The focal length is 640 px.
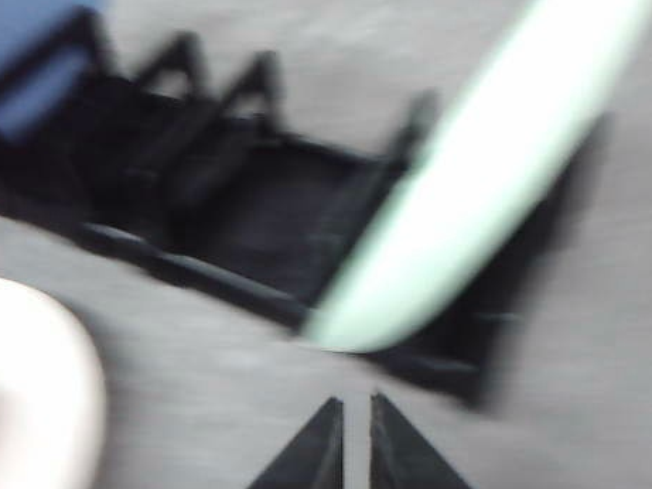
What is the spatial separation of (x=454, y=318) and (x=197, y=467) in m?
0.129

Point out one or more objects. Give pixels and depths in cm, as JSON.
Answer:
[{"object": "white plate", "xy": [24, 395], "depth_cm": 30.9}]

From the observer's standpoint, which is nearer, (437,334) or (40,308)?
(437,334)

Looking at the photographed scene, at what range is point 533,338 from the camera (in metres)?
0.300

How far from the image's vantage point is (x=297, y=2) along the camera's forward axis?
514 millimetres

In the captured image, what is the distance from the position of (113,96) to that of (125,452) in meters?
0.172

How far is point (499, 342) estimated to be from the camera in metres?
0.233

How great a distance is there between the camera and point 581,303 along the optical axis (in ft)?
1.017

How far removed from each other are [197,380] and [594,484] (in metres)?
0.181

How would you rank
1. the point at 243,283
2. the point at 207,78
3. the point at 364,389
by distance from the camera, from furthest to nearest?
the point at 207,78, the point at 243,283, the point at 364,389

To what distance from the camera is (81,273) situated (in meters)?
0.357

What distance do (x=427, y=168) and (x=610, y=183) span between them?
9.34 inches

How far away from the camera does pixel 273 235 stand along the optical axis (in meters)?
0.354

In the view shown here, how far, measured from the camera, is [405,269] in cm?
17.9

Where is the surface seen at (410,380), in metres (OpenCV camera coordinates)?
(0.039, 0.062, 0.288)

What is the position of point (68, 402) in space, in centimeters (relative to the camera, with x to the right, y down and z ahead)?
(-12.0, 7.4, 30.3)

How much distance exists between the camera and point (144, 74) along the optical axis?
1.113ft

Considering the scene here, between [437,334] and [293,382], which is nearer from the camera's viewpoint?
[437,334]
